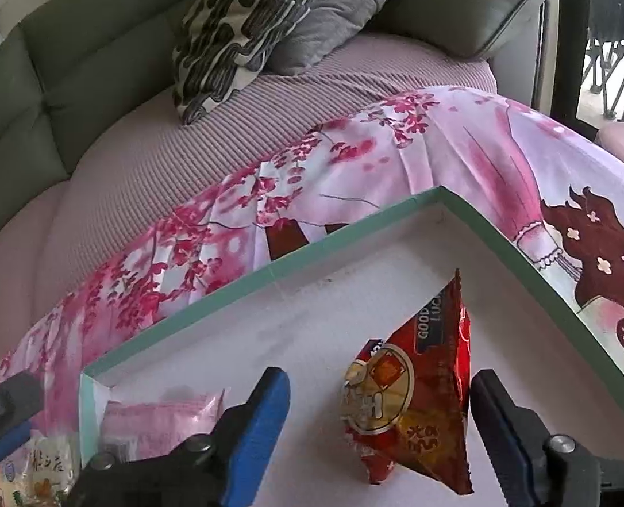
the spot at pixel (513, 437) compared to the spot at pixel (177, 253), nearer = The spot at pixel (513, 437)
the spot at pixel (293, 18) z-depth = 407 millimeters
nearer the camera, the spot at pixel (83, 314) or the spot at pixel (318, 494) = The spot at pixel (318, 494)
the spot at pixel (177, 253) to the spot at pixel (453, 139) dist = 262 millimeters
measured depth of the spot at pixel (264, 350) = 209 millimeters
the spot at pixel (453, 139) depth (from camera) = 285 millimeters
estimated 3D distance, the spot at pixel (293, 18) to the spot at pixel (83, 314) = 434 millimeters
